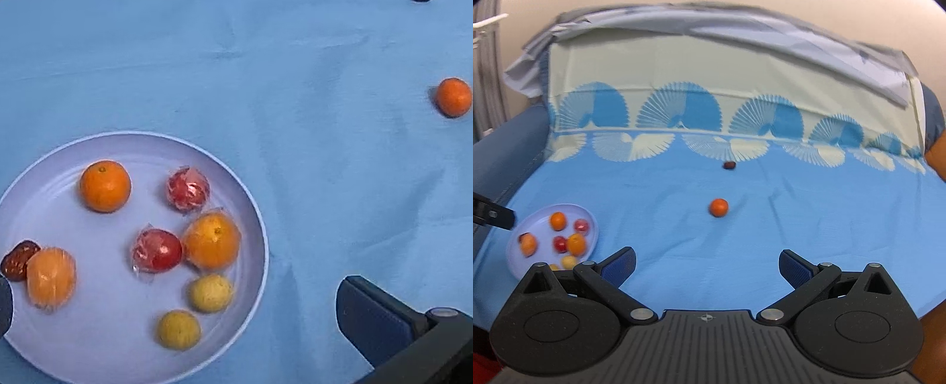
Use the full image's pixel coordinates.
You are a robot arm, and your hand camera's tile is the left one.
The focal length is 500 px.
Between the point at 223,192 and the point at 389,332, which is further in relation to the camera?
the point at 223,192

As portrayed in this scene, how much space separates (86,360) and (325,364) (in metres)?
0.16

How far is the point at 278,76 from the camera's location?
18.07 inches

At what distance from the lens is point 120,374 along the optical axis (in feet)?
0.99

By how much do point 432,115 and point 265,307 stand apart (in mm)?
248

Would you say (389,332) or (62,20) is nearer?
(389,332)

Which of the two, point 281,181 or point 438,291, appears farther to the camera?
point 281,181

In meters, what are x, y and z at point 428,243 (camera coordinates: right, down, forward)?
(0.149, 0.041, 0.367)

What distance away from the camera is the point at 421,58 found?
0.48m

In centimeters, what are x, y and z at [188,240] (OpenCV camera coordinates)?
(-3.2, 3.3, 33.5)

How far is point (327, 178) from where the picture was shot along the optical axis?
0.40 meters

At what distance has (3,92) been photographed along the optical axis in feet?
1.40

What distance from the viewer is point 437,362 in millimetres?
80

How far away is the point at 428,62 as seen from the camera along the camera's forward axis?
1.580 ft

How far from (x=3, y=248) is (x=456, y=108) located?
0.41 m

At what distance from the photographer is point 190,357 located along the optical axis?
308 mm

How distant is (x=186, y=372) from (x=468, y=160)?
0.30 meters
